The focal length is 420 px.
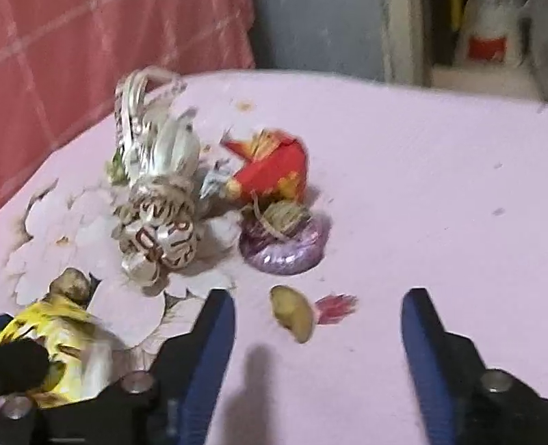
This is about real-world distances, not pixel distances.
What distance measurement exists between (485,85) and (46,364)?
1.425 metres

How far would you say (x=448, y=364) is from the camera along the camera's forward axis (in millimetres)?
81

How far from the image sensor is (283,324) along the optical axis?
157 mm

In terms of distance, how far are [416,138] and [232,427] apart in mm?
186

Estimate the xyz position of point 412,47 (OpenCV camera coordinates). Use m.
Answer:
(0.229, -0.292, 0.631)

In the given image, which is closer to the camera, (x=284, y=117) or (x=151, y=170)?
(x=151, y=170)

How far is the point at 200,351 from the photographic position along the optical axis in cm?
9.2

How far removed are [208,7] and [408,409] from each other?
0.549 m

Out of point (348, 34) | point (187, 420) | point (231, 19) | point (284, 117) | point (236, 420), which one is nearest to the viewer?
point (187, 420)

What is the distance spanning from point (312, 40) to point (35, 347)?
669 millimetres

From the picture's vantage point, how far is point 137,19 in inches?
16.53

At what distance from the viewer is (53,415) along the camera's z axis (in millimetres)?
73

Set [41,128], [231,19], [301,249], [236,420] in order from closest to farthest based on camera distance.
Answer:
[236,420] → [301,249] → [41,128] → [231,19]

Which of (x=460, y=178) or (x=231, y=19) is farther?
(x=231, y=19)

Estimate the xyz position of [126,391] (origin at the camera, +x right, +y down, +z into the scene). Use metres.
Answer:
(-0.031, 0.035, 0.077)

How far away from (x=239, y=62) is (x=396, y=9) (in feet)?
0.866

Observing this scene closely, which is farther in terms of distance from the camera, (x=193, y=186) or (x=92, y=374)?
(x=193, y=186)

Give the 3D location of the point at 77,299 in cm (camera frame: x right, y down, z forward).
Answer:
(-9.7, 3.8, 18.9)

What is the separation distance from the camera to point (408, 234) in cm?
17.9

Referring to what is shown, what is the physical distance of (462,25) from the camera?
130.2 cm

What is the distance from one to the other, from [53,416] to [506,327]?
0.141m

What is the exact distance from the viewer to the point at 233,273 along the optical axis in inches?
7.27

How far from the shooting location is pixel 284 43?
698 mm
